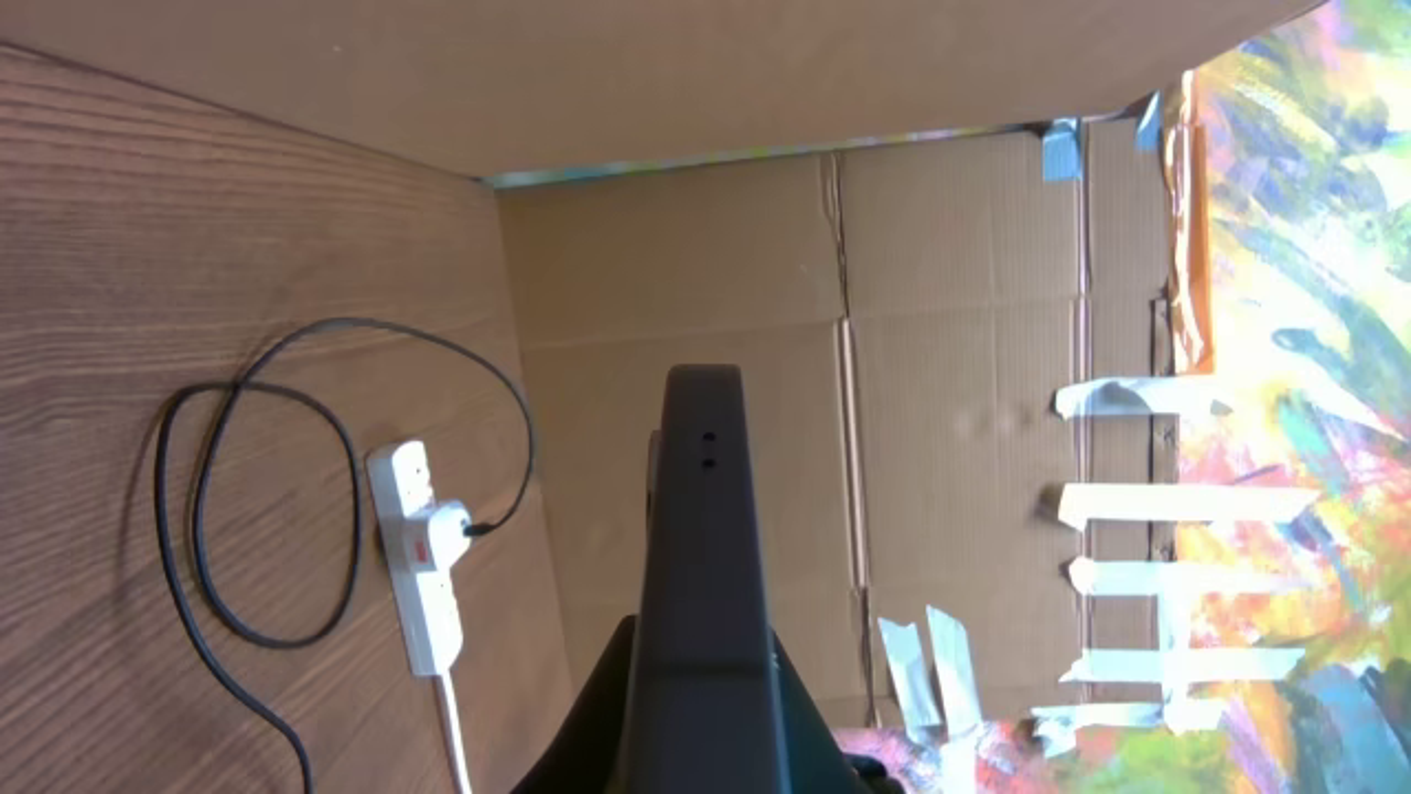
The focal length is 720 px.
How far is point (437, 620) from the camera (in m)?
0.63
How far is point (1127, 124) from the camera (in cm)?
86.3
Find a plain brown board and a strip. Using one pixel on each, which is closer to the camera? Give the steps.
Plain brown board: pixel (481, 87), depth ~ 49.1 cm
Strip: pixel (1094, 499), depth ~ 95.9 cm
Compare the depths: 49.1 < 95.9
Answer: plain brown board
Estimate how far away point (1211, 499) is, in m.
0.95
